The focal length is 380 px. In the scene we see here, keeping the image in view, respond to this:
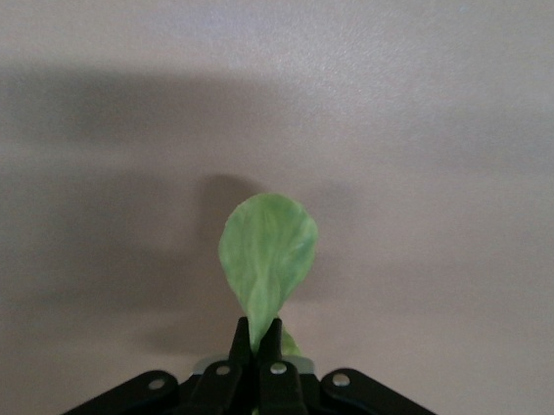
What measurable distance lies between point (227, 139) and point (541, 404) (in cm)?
26.0

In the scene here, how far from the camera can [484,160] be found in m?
0.19

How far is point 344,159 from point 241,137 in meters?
0.05

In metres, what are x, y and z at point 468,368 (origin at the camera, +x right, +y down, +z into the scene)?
(0.117, 0.098, 0.229)

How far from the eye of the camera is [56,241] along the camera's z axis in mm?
184

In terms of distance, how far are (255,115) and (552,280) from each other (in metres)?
0.19

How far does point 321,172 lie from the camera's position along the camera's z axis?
0.18 meters

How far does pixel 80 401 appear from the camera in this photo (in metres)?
0.21

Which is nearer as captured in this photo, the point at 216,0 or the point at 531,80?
the point at 216,0

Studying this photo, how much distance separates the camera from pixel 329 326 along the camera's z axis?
211 mm

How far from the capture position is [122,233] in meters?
0.19

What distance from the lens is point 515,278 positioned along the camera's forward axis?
8.35 inches

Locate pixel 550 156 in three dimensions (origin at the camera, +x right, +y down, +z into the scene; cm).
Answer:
(14.2, -2.7, 19.1)

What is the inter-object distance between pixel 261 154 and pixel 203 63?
48mm

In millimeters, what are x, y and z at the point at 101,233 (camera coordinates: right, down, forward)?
(-85, 13, 185)

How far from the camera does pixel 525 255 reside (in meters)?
0.21

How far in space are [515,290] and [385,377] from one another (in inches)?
3.58

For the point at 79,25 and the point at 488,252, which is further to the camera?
the point at 488,252

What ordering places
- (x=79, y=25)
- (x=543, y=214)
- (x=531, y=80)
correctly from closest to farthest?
(x=79, y=25) < (x=531, y=80) < (x=543, y=214)

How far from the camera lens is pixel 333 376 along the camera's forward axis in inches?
4.40

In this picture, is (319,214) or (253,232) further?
(319,214)

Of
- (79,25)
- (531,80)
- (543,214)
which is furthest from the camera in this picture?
(543,214)

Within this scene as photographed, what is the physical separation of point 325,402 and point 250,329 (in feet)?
0.14
